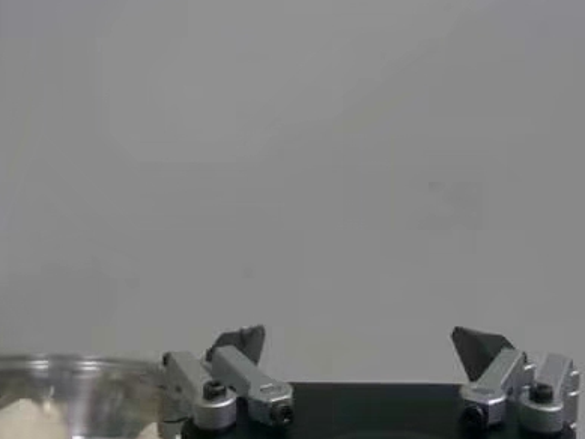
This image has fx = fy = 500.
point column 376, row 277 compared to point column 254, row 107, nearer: point column 376, row 277
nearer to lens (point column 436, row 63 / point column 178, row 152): point column 436, row 63
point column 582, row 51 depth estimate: 51 cm
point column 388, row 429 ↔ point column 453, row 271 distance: 42 cm
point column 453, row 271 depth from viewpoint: 54 cm
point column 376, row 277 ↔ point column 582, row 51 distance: 34 cm
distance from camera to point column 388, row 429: 14 cm
